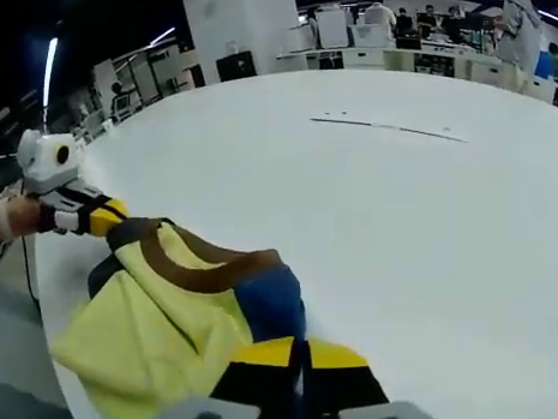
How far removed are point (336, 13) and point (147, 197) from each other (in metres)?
2.364

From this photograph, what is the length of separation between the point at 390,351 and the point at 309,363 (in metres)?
0.084

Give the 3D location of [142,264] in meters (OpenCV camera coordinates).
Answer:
(-0.115, 0.045, 0.186)

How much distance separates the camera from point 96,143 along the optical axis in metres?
1.120

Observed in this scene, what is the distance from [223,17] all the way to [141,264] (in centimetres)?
303.6

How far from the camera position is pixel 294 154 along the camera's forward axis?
36.4 cm

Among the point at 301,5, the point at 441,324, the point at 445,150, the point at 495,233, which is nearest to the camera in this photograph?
the point at 441,324

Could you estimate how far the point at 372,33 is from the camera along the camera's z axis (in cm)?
170.3

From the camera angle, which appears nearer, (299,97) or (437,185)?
(437,185)

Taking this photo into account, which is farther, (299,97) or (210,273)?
(299,97)

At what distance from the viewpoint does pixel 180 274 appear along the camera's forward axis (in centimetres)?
18.6

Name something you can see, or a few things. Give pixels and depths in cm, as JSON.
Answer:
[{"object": "garment", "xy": [155, 328], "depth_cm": 15.0}]

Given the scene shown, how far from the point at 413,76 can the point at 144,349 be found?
976mm

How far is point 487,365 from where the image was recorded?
96 millimetres

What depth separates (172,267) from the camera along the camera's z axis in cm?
19.0

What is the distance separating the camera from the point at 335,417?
0.159ft

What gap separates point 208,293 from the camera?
17.2cm

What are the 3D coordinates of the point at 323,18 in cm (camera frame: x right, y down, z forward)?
(37.6, -179.1, 184.3)
